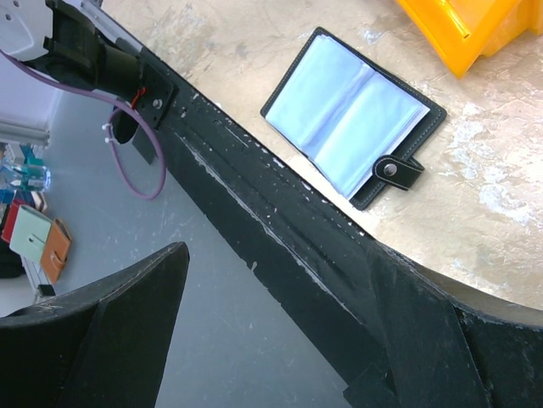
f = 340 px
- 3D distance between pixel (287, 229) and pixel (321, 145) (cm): 8.9
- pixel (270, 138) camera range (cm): 35.8
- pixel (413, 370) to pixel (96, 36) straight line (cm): 49.9
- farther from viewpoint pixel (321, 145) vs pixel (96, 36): pixel (96, 36)
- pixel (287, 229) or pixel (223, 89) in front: pixel (287, 229)
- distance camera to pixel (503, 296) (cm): 22.9
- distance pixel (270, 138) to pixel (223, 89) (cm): 10.2
